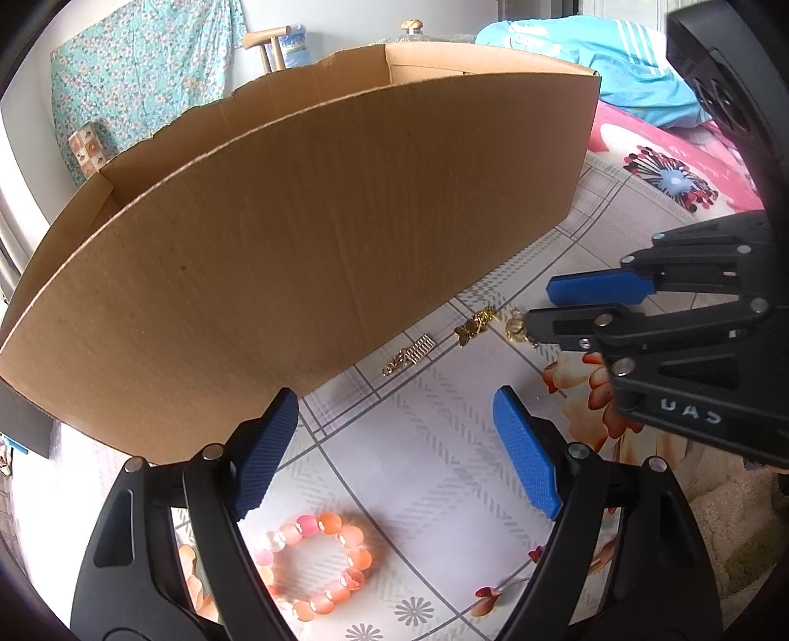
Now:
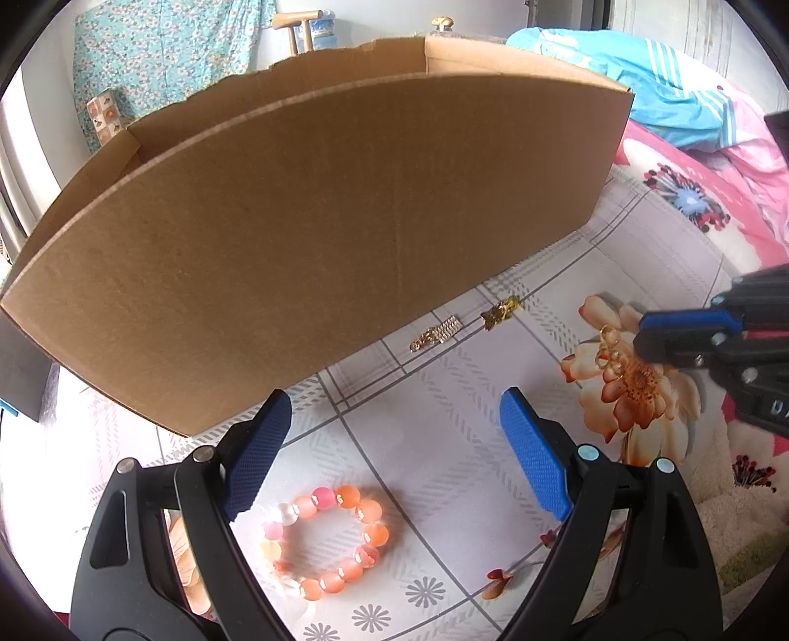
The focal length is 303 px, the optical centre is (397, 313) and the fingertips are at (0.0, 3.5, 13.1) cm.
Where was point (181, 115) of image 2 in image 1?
[149, 154]
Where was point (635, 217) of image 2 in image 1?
[617, 206]
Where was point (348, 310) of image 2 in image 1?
[319, 339]
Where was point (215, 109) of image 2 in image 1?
[180, 145]
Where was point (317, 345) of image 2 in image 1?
[289, 378]
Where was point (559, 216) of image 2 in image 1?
[536, 215]
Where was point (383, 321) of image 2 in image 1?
[355, 347]
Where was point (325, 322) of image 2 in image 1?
[296, 354]
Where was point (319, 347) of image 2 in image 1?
[292, 379]
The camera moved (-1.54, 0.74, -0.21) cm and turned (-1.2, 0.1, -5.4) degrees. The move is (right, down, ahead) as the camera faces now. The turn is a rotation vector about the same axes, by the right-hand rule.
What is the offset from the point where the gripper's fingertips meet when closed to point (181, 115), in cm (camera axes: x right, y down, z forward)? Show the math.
Match in image 1: (149, 154)
Lens distortion: too large to triangulate
Estimated depth ≈ 15.9 cm
Right of the camera ≈ -17.6 cm
Down from the camera ≈ -16.1 cm
From the fingertips = (right, down, depth) - fingertips = (-17.6, -16.1, 15.9) - (0.0, 3.5, 13.1) = (-17.6, -19.6, 2.8) cm
Would the fingertips close on that exact spot? no
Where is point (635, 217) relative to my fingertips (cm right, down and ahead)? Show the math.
Match in image 1: (617, 206)
Lens distortion: too large to triangulate
Estimated depth ≈ 18.8 cm
Right of the camera ≈ 20.3 cm
Down from the camera ≈ -8.2 cm
From the fingertips = (right, down, depth) - fingertips = (20.3, -8.2, 18.8) - (0.0, 3.5, 13.1) = (20.3, -11.7, 5.7) cm
Would the fingertips close on that exact spot? no
